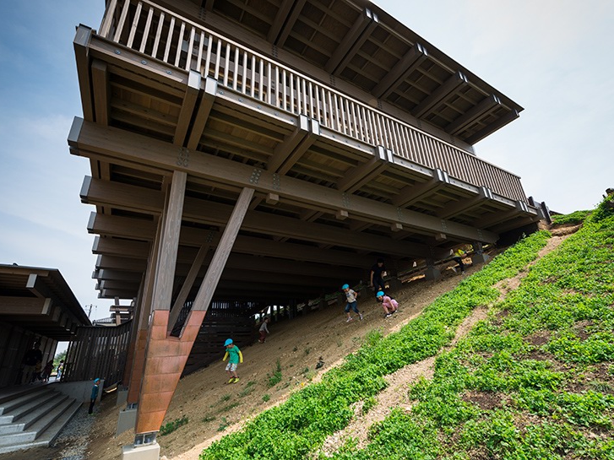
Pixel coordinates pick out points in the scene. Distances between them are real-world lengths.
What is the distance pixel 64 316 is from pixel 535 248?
2047 centimetres

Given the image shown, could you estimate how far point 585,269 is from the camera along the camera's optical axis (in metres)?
6.95

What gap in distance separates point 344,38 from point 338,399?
11.3 m

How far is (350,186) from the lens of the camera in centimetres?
839

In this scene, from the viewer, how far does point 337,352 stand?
25.3 feet

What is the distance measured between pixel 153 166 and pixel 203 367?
13170 mm

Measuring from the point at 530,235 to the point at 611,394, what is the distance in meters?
11.1

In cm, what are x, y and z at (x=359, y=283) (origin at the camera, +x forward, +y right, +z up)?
(1654, 291, -295)

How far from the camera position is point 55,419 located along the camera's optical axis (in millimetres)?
10927

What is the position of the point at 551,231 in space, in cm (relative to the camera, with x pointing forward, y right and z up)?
(1227, 1019, -7)

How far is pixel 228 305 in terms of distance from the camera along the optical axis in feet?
67.3

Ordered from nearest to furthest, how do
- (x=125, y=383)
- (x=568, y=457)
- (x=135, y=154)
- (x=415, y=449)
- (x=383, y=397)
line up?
(x=568, y=457)
(x=415, y=449)
(x=383, y=397)
(x=135, y=154)
(x=125, y=383)

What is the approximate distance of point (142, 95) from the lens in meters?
5.55

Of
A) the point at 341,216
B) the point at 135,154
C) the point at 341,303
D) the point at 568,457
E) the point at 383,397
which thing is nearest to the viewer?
the point at 568,457

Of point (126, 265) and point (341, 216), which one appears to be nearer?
point (341, 216)

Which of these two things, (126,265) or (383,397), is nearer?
(383,397)

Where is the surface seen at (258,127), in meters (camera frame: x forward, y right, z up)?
(6.42, -1.04, 2.17)

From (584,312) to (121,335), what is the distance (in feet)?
72.9

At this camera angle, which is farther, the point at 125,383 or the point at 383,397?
the point at 125,383

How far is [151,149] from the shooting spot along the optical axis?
19.9ft

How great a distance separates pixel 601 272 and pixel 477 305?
2.65m

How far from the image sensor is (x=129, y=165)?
6.17m

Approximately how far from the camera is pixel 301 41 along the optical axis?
35.3 feet
